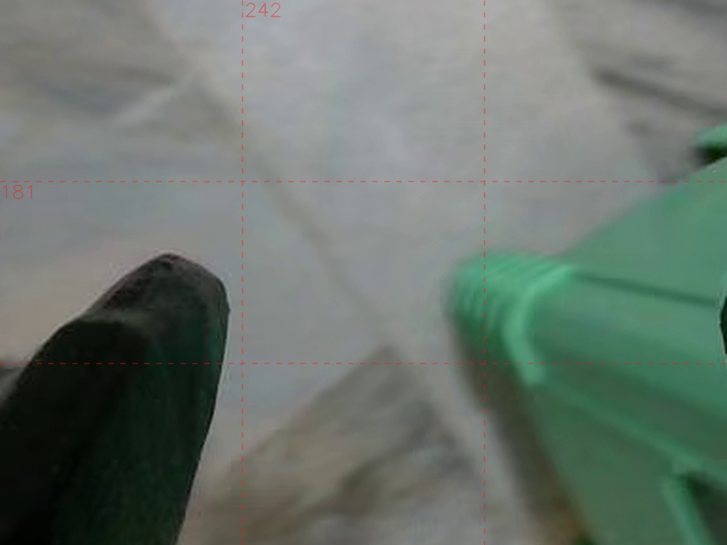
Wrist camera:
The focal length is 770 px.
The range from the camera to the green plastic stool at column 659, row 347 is 0.383 meters.
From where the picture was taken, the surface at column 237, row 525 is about 0.672 meters away.
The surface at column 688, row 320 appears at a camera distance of 0.386 meters.
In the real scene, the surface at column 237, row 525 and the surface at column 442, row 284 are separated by 0.270 meters, point to point.
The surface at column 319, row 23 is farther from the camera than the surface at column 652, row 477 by 0.219 meters.
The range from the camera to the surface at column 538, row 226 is 0.689 meters.
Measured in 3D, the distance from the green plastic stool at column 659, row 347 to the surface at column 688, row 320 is 0.021 meters.
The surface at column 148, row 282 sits 0.092 meters from the camera.
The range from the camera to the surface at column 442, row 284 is 0.679 meters.
